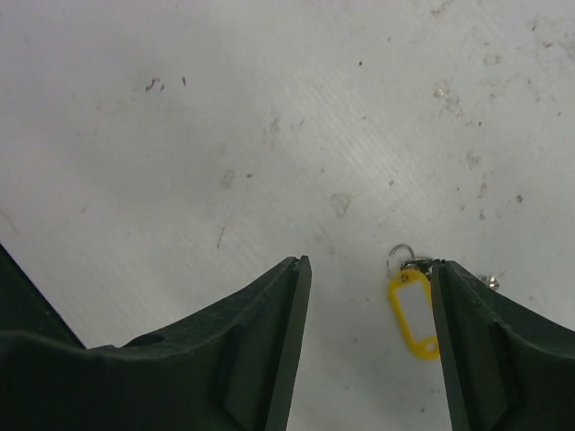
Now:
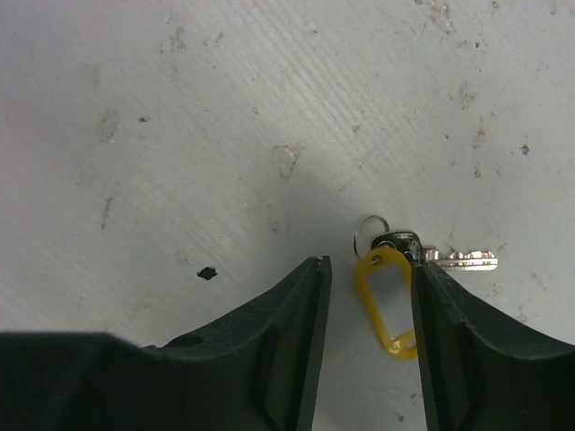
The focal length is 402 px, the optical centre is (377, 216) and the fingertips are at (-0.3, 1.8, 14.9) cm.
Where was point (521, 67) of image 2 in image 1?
[514, 139]
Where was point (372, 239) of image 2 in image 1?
[401, 263]
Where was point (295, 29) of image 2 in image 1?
[351, 117]
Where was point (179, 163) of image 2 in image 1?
[270, 205]
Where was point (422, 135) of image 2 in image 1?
[439, 187]
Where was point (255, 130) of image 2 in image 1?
[321, 183]
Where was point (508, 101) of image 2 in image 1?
[504, 163]
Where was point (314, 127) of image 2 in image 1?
[361, 182]
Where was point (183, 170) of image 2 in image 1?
[273, 209]
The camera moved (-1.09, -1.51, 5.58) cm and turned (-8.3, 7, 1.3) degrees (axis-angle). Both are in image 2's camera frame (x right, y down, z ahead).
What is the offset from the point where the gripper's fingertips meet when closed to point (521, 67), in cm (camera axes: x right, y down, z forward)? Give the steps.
In image 1: (514, 139)
Lens distortion: small
Without the rotation = (514, 139) rotated by (8.3, -7, -1.3) degrees = (463, 78)
Shift in x = 463 - 521 = -58 px
Pixels from centre = 463 - 377 = 86 px
Depth = (focal length × move right - pixels from centre × move ahead) / shift = (402 × (-1.09) - 86 × 5.58) / (-58) = (-438.18 - 479.88) / (-58) = -918.06 / (-58) = 15.8 cm
Right of the camera = (x - centre x) × depth / focal length = (521 - 377) × 15.8 / 402 = 5.7 cm
Down from the camera = (y - centre y) × depth / focal length = (67 - 216) × 15.8 / 402 = -5.9 cm
Offset = (right, down, depth) - fingertips = (5.7, -5.9, 15.8) - (-0.3, 1.8, 14.9) = (6.0, -7.7, 0.9) cm
Would closing now pinch that exact spot? no
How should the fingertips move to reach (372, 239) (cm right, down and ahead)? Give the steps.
In image 1: (401, 263)
Lens distortion: small
Without the rotation = (401, 263) rotated by (8.3, -7, -1.3) degrees = (352, 204)
Shift in y = 204 - 239 = -35 px
Pixels from centre = 204 - 216 = -12 px
Depth = (focal length × move down - pixels from centre × move ahead) / shift = (402 × (-1.51) - (-12) × 5.58) / (-35) = (-607.02 - (-66.96)) / (-35) = -540.06 / (-35) = 15.4 cm
Right of the camera = (x - centre x) × depth / focal length = (372 - 377) × 15.4 / 402 = -0.2 cm
Down from the camera = (y - centre y) × depth / focal length = (239 - 216) × 15.4 / 402 = 0.9 cm
Offset = (right, down, depth) - fingertips = (-0.2, 0.9, 15.4) - (-0.3, 1.8, 14.9) = (0.1, -0.9, 0.5) cm
Would closing now pinch that exact spot? maybe
